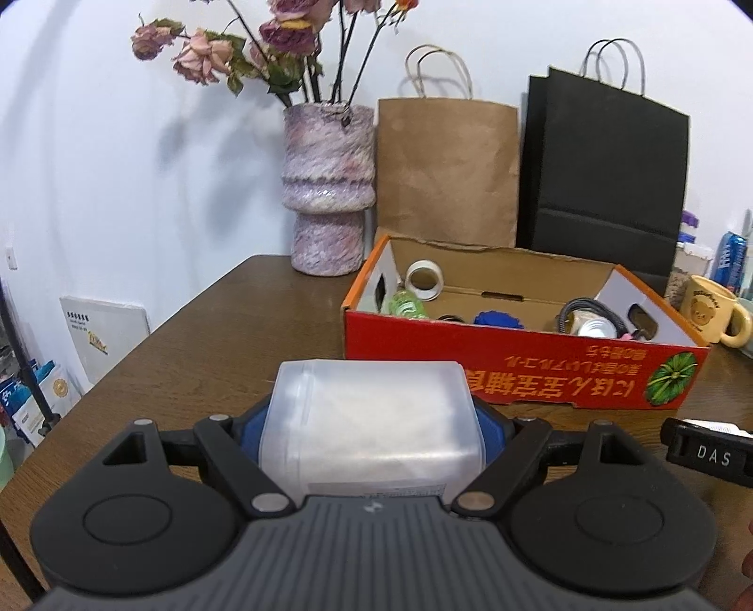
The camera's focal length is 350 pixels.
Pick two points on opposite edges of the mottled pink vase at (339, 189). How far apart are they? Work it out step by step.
Actual size ≈ 12.5 cm
Edge pixels: (283, 190), (374, 189)
Apparent size = √((374 − 283)² + (190 − 189)²) = 91 px
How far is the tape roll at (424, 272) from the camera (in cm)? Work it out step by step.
Actual size ≈ 5.0 cm
Edge pixels: (409, 266), (441, 292)
Apparent size = √((441 − 409)² + (292 − 266)²) = 41 px
Distance = focal length × actual size ÷ apparent size = 350 × 5.0 ÷ 41 = 42.7 cm
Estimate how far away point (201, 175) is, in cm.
56.8
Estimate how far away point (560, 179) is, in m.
0.39
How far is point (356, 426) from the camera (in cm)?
10.2
